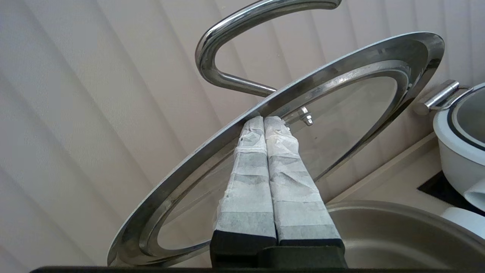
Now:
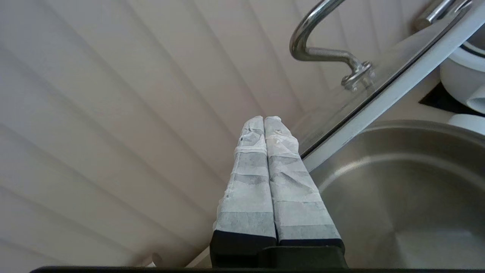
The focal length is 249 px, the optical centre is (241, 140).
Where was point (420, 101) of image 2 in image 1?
[418, 188]
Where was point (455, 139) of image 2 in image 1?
[446, 236]
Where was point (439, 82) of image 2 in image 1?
[440, 171]
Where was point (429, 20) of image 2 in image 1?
[427, 106]
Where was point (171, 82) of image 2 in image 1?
[147, 117]
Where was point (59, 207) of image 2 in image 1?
out of view
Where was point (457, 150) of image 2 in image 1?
[450, 251]
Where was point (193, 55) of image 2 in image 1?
[174, 95]
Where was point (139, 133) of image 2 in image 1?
[102, 162]
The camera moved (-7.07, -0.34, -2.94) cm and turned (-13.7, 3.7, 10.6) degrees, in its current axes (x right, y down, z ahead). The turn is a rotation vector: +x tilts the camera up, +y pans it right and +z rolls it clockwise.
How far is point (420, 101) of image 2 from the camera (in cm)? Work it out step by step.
Same point in image 1: (418, 188)
Lens distortion: small
Without the rotation = (418, 188) rotated by (13.7, -3.7, -10.6) degrees = (395, 97)
Parallax in x = 395 − 420 = -25 px
Pixels from centre = 395 − 241 = 154 px
Depth = (focal length × move right − pixels from centre × move ahead) / parallax = (249 × (-7.07) − 154 × (-2.94)) / (-25) = (-1760.43 − (-452.76)) / (-25) = -1307.67 / (-25) = 52.3 cm
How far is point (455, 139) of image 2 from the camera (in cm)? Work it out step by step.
Same point in image 1: (446, 236)
Lens distortion: small
Without the rotation = (446, 236) rotated by (13.7, -3.7, -10.6) degrees = (420, 136)
Parallax in x = 420 − 455 = -35 px
Pixels from centre = 420 − 241 = 179 px
Depth = (focal length × move right − pixels from centre × move ahead) / parallax = (249 × (-7.07) − 179 × (-2.94)) / (-35) = (-1760.43 − (-526.26)) / (-35) = -1234.17 / (-35) = 35.3 cm
